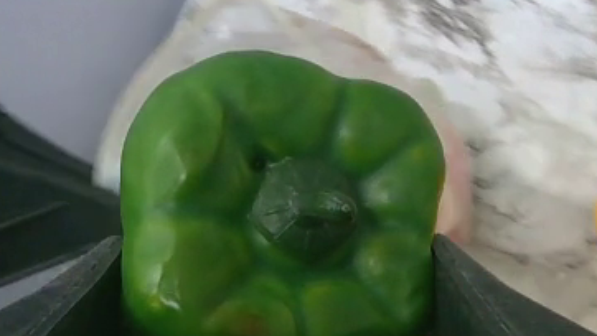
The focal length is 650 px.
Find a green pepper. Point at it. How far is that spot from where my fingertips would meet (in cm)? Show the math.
Where the fingertips would meet: pixel (283, 252), depth: about 14.9 cm
Green pepper: pixel (284, 180), depth: about 11.8 cm
Ahead = object depth - fingertip depth = 11.8 - 14.9 = -3.1 cm
Right of the fingertips: about 0.2 cm
Down from the fingertips: about -1.7 cm
Total distance = sqrt(ahead^2 + right^2 + down^2) = sqrt((-3.1)^2 + 0.2^2 + (-1.7)^2) = 3.5 cm
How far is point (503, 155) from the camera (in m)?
0.433
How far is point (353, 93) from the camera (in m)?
0.127
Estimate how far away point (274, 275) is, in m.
0.116
